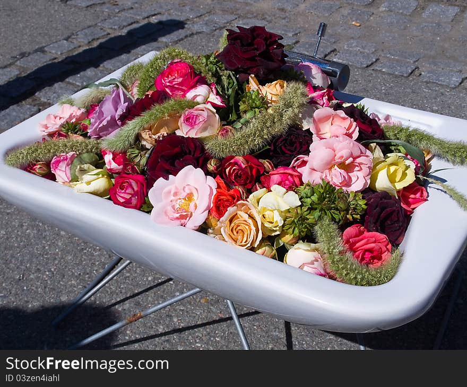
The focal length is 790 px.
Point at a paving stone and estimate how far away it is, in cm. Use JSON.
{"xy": [395, 67], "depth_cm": 206.8}
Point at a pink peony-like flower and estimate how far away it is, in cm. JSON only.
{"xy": [336, 164], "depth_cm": 96.7}
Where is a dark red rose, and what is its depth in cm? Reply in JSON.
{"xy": [252, 53], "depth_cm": 106.7}
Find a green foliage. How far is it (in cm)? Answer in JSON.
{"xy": [263, 125], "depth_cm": 98.2}
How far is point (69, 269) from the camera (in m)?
1.415
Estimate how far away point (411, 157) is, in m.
1.020
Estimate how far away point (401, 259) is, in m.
0.908
